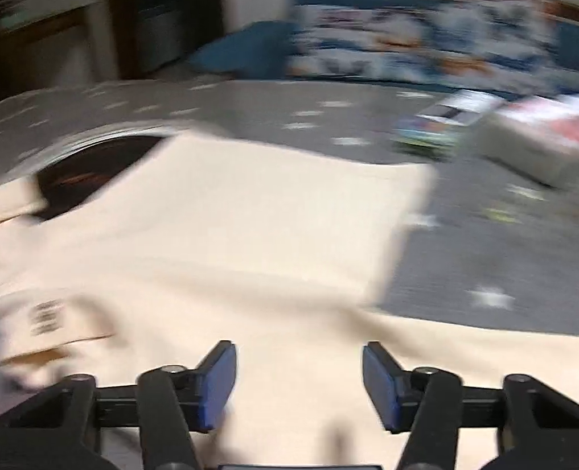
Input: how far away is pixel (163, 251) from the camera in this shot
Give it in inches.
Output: Close to 12.0 in.
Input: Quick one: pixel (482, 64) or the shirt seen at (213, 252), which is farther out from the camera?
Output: I think pixel (482, 64).
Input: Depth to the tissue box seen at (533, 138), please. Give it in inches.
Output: I'd estimate 14.1 in.
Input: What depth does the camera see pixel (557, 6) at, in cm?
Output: About 172.8 cm from the camera.
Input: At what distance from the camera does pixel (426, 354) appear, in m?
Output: Looks like 0.210 m.
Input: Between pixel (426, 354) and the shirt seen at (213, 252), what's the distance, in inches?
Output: About 6.4 in apart.
